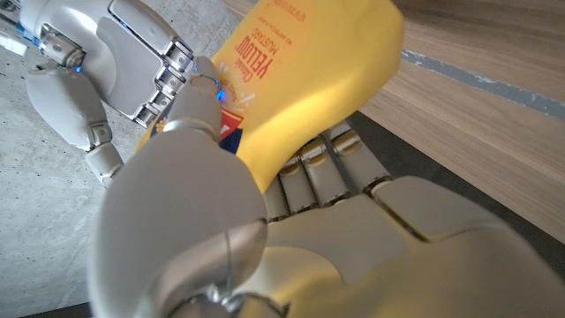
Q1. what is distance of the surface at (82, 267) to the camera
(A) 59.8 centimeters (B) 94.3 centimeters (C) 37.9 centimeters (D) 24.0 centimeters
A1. B

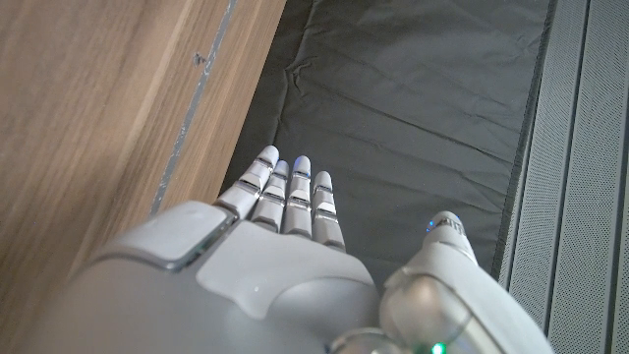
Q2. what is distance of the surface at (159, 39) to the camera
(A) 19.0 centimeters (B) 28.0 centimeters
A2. A

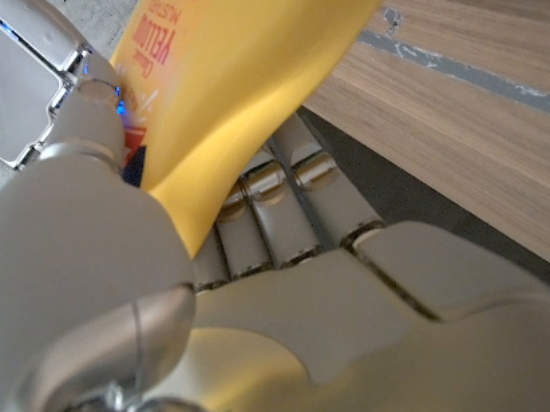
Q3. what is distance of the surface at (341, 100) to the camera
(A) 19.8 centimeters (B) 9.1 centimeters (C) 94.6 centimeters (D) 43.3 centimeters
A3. D

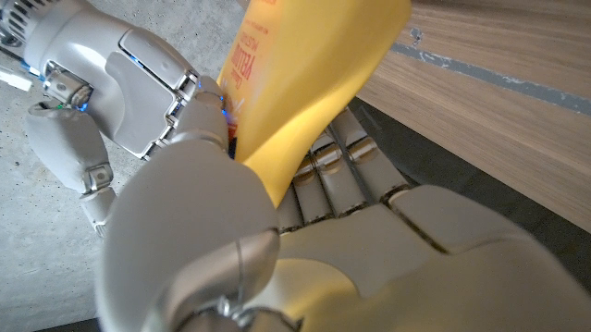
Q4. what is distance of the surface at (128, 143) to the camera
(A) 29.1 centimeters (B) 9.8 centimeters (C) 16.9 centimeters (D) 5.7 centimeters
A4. C

